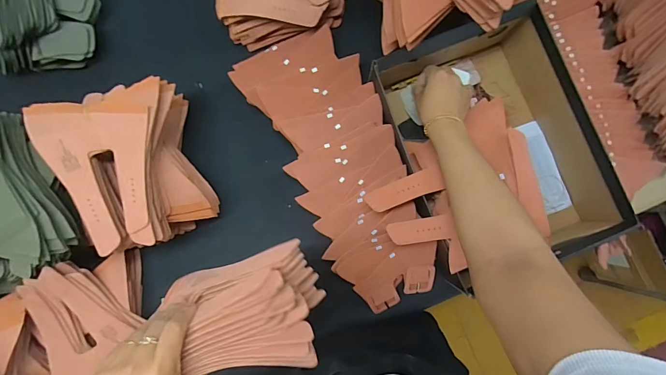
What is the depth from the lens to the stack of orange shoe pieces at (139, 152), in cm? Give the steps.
Edges: (96, 92), (146, 246)
True size parallel to the image plane ≈ 22.7 cm
Size in the image = sqrt((146 - 96)^2 + (246 - 92)^2) = 162 px
Focal length ≈ 360 px
Depth = focal length * true size / size in the image = 360 * 22.7 / 162 = 50.4 cm
